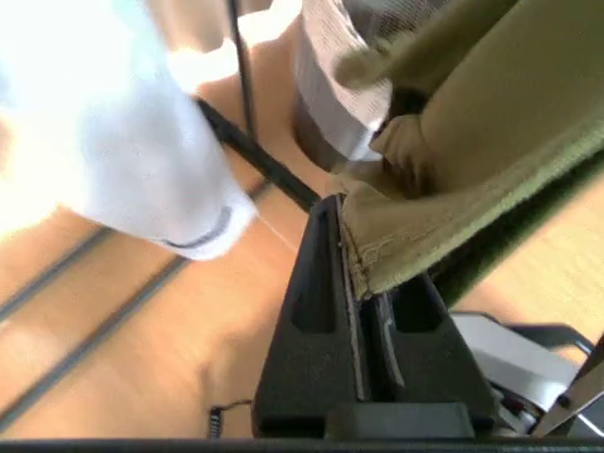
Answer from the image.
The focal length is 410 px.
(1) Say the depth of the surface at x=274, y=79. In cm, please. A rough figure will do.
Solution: 101 centimetres.
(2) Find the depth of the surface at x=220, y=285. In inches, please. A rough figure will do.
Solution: 33 inches.
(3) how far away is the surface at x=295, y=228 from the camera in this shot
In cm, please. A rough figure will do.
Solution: 91 centimetres.
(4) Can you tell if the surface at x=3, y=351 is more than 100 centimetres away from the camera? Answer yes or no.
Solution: No.
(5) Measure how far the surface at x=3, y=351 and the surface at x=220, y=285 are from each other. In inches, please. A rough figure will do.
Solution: 16 inches.
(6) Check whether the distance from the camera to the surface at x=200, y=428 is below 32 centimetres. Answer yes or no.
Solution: No.
